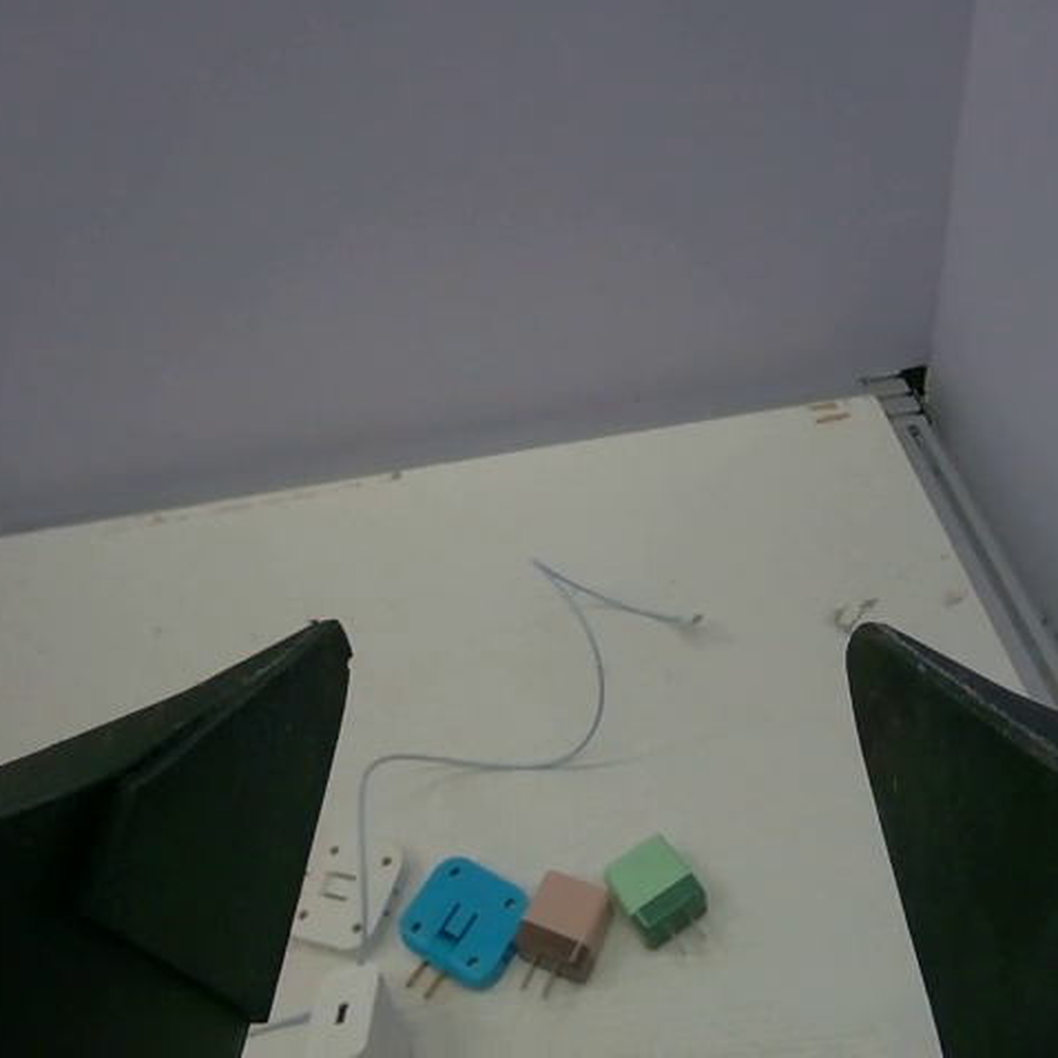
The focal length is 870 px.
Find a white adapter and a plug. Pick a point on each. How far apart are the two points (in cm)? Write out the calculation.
White adapter: pixel (357, 1023), depth ≈ 40.4 cm
Plug: pixel (565, 926), depth ≈ 45.9 cm
Gap across the image ≈ 9.8 cm
Depth gap = 45.9 - 40.4 = 5.5 cm
Total distance = sqrt(gap across the image^2 + depth gap^2) = sqrt(9.8^2 + 5.5^2) = 11.2 cm
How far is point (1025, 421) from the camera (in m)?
0.630
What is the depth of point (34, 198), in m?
0.657
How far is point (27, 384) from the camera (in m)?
0.767
